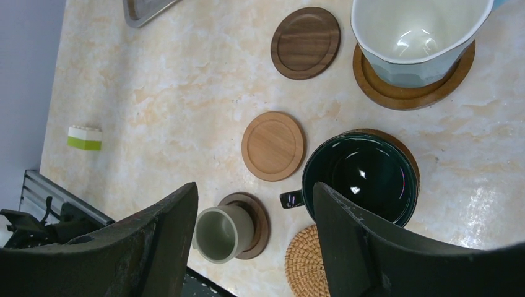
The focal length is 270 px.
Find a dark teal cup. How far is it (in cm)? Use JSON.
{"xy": [363, 162], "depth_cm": 28.8}
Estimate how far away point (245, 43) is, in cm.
37.7
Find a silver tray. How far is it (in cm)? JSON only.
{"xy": [139, 17], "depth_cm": 48.6}
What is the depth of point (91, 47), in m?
0.561
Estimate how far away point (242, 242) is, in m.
0.317
